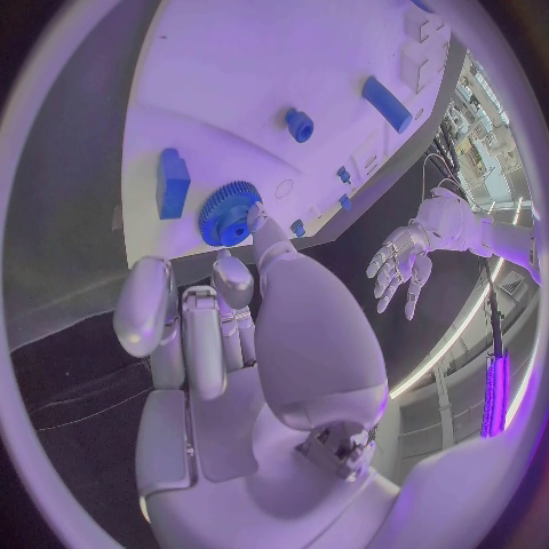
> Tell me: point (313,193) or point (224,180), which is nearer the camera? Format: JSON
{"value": "point (224,180)"}
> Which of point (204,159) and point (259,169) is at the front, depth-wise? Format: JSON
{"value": "point (204,159)"}
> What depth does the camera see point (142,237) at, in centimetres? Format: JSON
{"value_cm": 9.2}
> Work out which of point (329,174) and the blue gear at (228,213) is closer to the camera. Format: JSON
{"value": "blue gear at (228,213)"}
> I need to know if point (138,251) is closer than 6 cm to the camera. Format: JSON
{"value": false}
